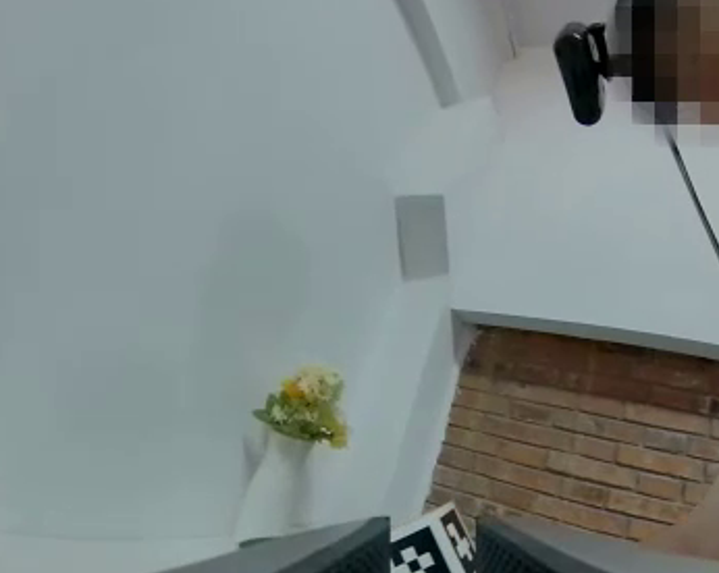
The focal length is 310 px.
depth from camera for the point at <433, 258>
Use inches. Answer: 32.6 inches from the camera.
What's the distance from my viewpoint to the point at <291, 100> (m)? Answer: Around 0.597 metres.
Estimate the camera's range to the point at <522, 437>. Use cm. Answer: Around 66.2 centimetres.
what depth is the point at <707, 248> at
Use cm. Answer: It's roughly 51.4 centimetres from the lens.
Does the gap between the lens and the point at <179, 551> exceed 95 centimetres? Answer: Nope
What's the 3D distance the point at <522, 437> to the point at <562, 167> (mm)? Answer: Close to 847 millimetres.
